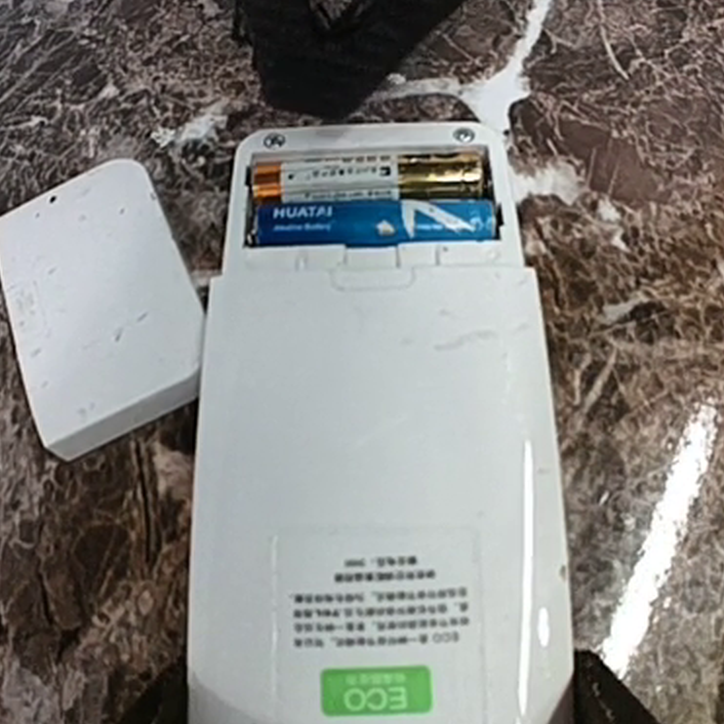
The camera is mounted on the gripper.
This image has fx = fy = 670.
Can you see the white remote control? Yes.
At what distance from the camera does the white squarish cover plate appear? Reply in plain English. The depth of the white squarish cover plate is 11.5 cm.
